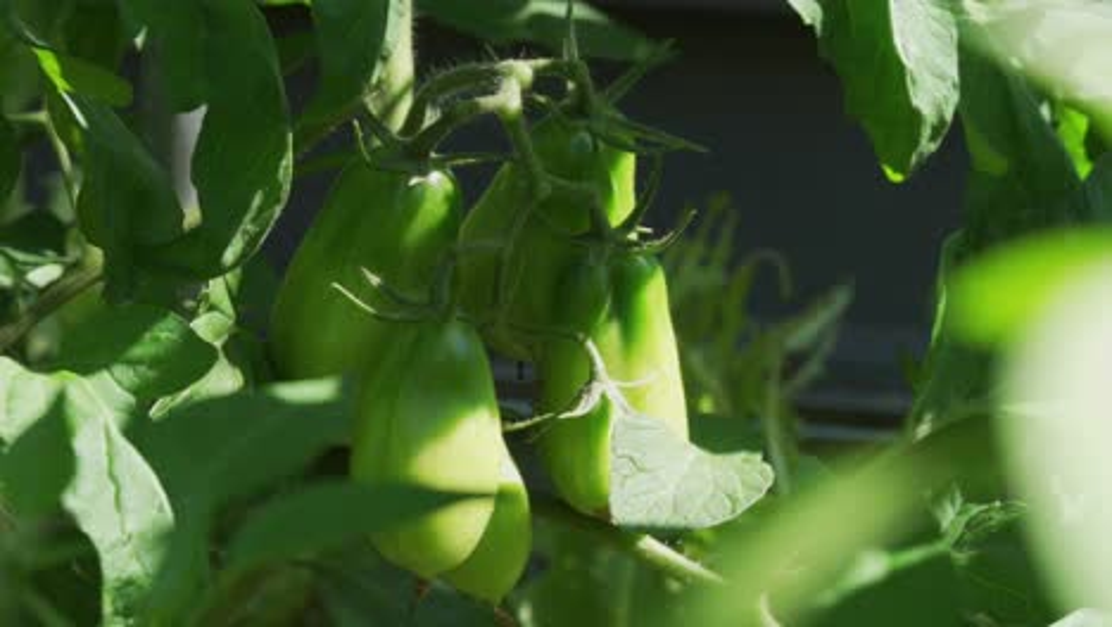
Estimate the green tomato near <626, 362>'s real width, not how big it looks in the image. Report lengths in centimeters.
I'd say 3.9 cm.
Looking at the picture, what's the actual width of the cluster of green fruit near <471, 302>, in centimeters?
10.8 cm wide.
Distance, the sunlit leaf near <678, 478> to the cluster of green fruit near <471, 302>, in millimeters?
That's roughly 81 mm.
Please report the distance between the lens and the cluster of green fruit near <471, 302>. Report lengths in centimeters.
It's 69.0 cm away.
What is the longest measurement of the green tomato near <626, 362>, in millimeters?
Approximately 71 mm.
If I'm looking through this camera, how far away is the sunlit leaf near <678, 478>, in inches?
Depth: 25.7 in.
